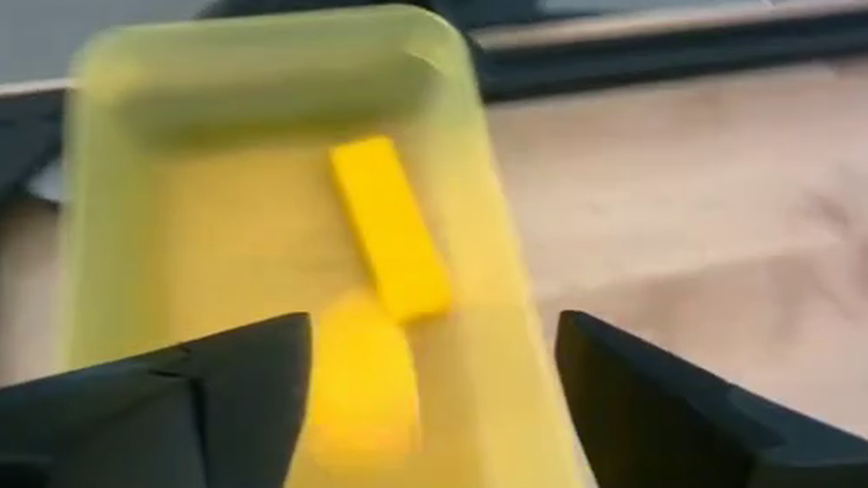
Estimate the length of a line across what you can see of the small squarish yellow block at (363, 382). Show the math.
Physical size ≈ 6.6 cm
Edges: (363, 291), (363, 471)
Size in the image = 471 - 291 = 180 px
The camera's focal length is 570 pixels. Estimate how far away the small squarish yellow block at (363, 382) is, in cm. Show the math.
Distance = focal length * physical size / size in the image = 570 * 6.6 / 180 = 20.9 cm
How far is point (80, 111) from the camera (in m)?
0.183
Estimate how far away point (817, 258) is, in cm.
24.8
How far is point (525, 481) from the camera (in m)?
0.204
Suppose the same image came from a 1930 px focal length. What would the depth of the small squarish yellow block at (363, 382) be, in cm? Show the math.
Distance = focal length * physical size / size in the image = 1930 * 6.6 / 180 = 70.8 cm
